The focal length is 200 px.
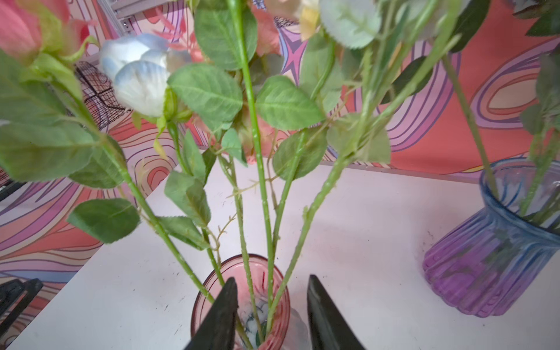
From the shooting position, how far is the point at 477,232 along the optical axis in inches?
9.68

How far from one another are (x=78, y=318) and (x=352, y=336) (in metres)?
0.656

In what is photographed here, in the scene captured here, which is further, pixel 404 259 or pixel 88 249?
pixel 88 249

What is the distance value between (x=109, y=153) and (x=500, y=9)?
0.554m

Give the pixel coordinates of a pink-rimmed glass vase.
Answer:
[258, 271]

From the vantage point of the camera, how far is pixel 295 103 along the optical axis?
5.01 inches

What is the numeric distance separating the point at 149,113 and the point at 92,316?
1.757ft

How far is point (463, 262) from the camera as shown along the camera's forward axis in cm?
27.4

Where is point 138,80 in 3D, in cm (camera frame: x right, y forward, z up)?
(-9.6, 14.6, 6.5)

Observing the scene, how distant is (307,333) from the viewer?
1.033 ft

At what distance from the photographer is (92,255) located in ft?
2.030

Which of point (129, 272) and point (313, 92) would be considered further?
point (129, 272)

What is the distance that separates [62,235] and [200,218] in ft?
2.155

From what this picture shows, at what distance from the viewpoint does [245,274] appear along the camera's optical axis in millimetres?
226

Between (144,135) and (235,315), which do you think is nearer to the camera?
(235,315)

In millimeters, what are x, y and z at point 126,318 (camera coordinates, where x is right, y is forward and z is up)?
(-305, 421, -292)

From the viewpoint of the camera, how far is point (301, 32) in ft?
0.406

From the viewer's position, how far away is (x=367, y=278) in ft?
1.207

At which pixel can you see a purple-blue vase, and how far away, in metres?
[485,266], 0.249 metres
